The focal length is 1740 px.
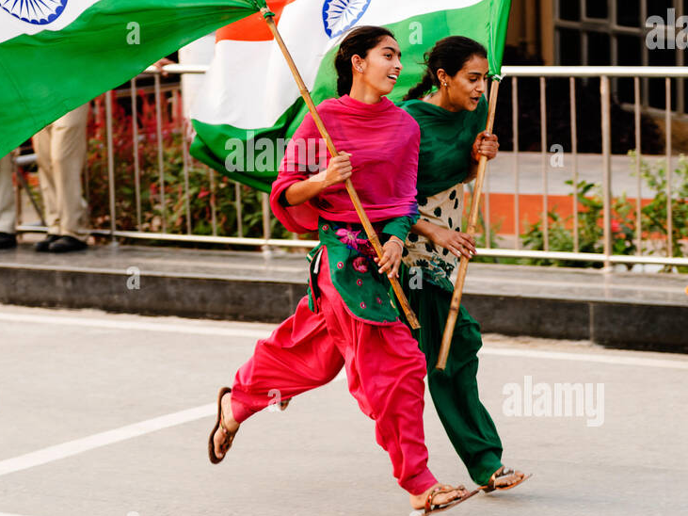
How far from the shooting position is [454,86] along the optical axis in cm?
642

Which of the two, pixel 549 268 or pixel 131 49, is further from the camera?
pixel 549 268

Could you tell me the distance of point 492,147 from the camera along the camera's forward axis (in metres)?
6.41

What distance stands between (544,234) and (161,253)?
2.46 metres

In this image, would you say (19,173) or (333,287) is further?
(19,173)

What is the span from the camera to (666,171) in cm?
990

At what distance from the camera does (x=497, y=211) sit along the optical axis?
1187 centimetres

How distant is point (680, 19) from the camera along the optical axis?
59.6 feet

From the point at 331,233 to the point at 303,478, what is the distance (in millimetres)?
1150

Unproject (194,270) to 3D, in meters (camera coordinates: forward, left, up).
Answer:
(10.33, 0.89, -0.08)

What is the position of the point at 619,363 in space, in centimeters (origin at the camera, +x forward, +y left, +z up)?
(879, -138, -53)

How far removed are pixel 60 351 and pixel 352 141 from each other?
147 inches

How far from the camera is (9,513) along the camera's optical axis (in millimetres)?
6405

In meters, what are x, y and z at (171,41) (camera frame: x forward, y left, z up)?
(6.76, 0.67, 0.84)

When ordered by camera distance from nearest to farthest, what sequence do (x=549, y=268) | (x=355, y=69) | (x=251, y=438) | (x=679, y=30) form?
1. (x=355, y=69)
2. (x=251, y=438)
3. (x=549, y=268)
4. (x=679, y=30)

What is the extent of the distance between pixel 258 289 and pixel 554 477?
11.4ft

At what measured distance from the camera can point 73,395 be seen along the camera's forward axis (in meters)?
8.42

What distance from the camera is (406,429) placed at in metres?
6.15

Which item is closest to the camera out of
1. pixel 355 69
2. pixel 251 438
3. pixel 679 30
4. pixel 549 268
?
pixel 355 69

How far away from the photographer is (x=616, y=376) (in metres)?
8.54

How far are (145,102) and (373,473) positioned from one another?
16.3 feet

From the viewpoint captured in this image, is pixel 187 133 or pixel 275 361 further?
pixel 187 133

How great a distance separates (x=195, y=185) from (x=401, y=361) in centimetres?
517
